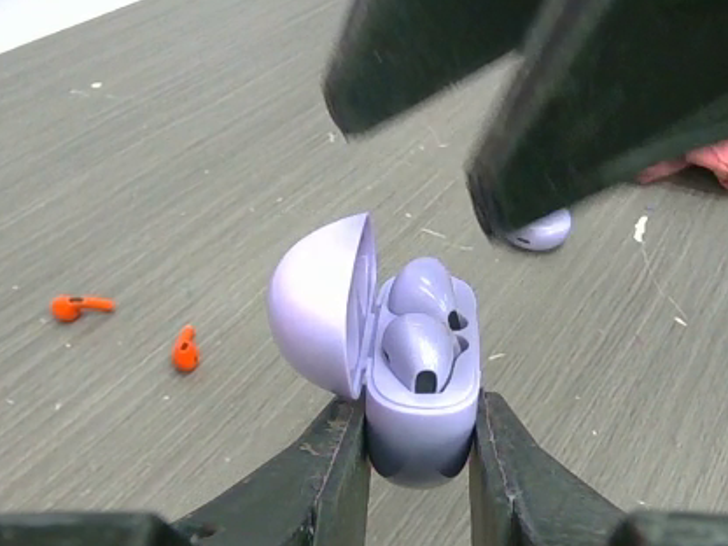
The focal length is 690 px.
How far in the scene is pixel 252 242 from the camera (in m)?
0.461

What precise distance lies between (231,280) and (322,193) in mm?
106

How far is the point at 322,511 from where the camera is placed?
3.16 inches

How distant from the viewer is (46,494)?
326 mm

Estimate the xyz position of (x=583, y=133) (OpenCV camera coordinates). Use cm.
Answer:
(2.9, -1.8, 8.8)

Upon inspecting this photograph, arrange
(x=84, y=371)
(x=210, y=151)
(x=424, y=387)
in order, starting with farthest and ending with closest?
(x=210, y=151), (x=84, y=371), (x=424, y=387)

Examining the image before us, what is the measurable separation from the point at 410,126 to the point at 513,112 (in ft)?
1.610

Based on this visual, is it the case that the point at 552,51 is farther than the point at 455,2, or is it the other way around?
the point at 455,2

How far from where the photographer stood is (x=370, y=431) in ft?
0.394

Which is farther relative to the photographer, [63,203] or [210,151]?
[210,151]

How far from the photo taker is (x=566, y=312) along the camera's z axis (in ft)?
1.371

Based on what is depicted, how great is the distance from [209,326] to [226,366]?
33 mm

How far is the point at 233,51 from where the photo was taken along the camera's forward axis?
65.9 centimetres

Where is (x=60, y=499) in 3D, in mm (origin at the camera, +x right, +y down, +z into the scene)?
(-142, 106, 324)

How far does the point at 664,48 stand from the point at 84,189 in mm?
474

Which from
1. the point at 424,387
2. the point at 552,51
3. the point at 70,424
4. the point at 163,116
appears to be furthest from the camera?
the point at 163,116

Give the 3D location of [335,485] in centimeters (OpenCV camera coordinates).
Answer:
(-0.4, 2.8, 9.0)

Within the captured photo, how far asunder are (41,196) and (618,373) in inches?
15.69

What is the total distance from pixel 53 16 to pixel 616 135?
715 millimetres

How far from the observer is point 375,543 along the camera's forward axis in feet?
1.008

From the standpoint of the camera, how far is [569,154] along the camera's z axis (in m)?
0.089

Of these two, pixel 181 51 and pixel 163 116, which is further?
pixel 181 51

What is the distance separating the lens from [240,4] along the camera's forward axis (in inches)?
29.06
